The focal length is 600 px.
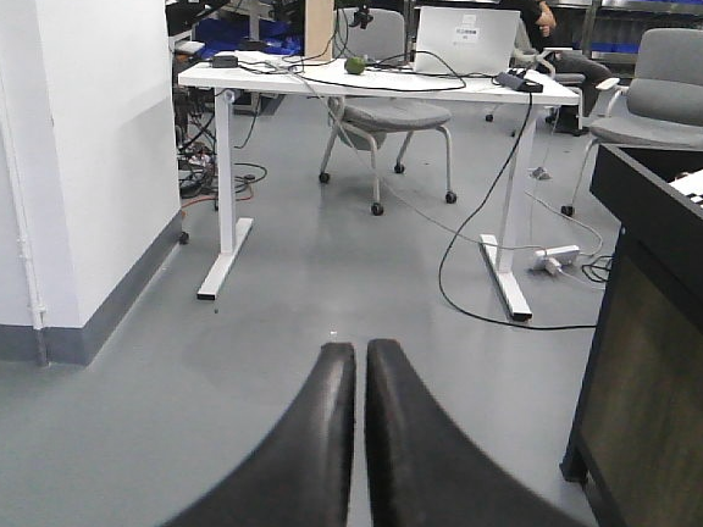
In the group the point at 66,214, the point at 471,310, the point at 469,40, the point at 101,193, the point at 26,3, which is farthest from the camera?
the point at 471,310

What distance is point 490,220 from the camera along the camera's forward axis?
9.156ft

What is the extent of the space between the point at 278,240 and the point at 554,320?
1.13m

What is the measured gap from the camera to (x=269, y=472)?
0.243 ft

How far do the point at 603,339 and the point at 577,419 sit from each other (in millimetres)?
223

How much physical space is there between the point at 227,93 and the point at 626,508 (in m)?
1.61

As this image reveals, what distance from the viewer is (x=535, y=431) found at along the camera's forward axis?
1514 millimetres

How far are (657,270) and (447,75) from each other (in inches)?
44.49

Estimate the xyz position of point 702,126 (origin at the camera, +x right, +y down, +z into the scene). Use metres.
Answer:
(1.572, -0.617, 2.680)

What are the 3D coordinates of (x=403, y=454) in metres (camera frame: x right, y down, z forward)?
(0.007, 0.024, 0.078)

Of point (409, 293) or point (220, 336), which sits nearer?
point (220, 336)

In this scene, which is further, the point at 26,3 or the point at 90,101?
the point at 90,101

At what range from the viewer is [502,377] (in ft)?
5.58

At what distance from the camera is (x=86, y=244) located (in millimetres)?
1643

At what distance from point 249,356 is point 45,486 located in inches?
23.39

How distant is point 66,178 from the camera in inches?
59.29

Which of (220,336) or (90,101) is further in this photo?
(220,336)

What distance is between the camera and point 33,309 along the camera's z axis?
5.348 feet

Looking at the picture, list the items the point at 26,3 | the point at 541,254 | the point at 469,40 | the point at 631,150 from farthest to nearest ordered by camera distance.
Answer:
the point at 541,254
the point at 469,40
the point at 26,3
the point at 631,150

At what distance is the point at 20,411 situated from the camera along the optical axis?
59.91 inches

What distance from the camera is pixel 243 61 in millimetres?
1980

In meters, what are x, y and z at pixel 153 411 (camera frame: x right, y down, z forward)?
(-0.492, 0.368, 1.528)

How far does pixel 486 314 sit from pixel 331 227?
2.932ft
